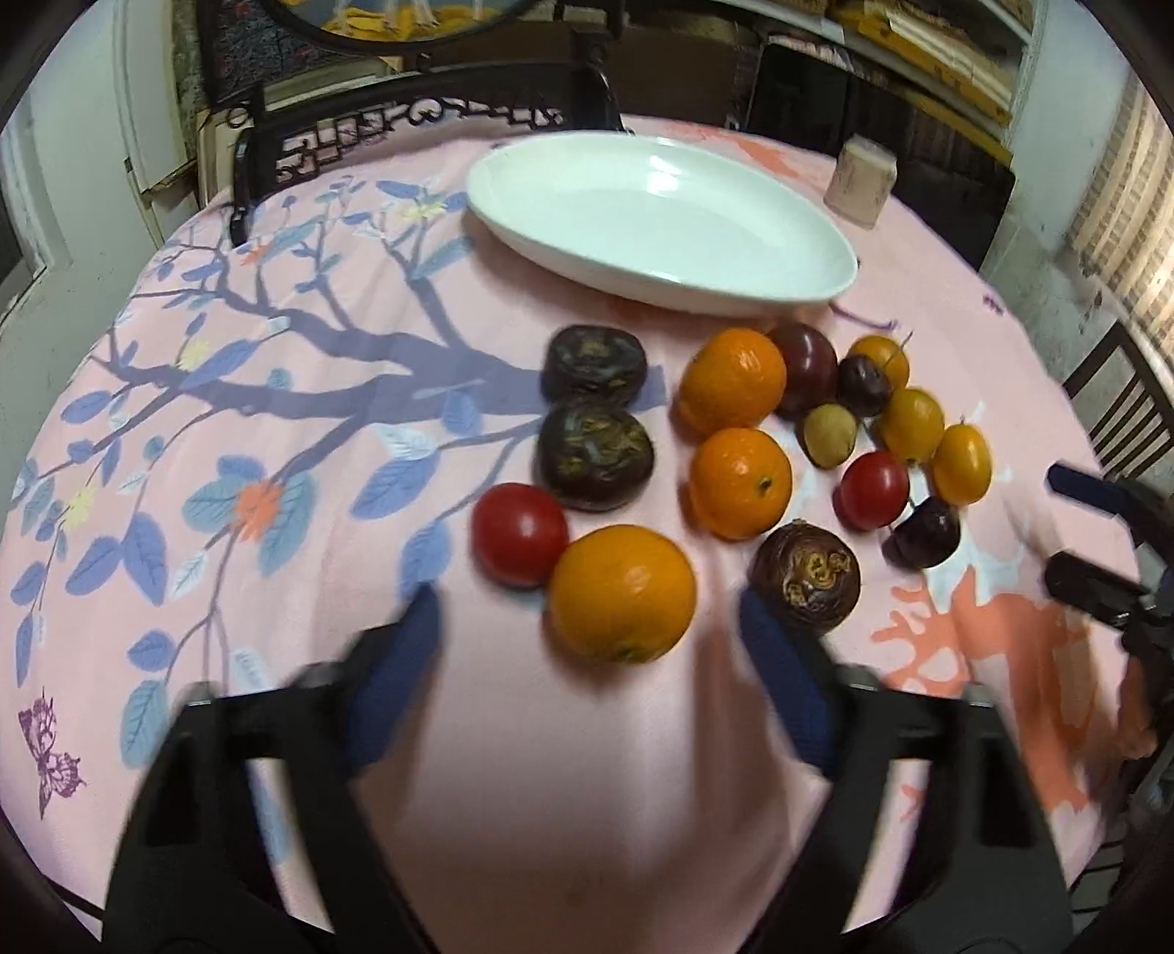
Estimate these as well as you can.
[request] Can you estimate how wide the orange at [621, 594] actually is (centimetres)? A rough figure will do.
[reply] About 4 centimetres.
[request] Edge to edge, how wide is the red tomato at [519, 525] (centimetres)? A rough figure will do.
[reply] Probably around 3 centimetres.
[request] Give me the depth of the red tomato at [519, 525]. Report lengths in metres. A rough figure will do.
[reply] I'd estimate 0.13 metres.
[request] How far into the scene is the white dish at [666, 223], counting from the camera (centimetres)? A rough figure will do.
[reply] It's 27 centimetres away.
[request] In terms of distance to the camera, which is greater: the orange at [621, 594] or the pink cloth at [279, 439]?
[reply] The pink cloth is more distant.
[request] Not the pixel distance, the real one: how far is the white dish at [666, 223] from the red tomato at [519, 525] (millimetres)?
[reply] Estimated: 244 millimetres.
